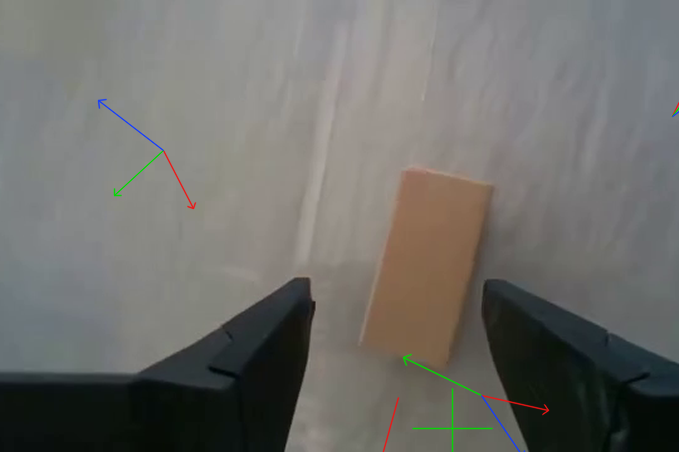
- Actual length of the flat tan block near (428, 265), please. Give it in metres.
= 0.059
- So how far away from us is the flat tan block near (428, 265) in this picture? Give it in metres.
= 0.130
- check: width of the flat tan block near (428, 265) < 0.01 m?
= No.
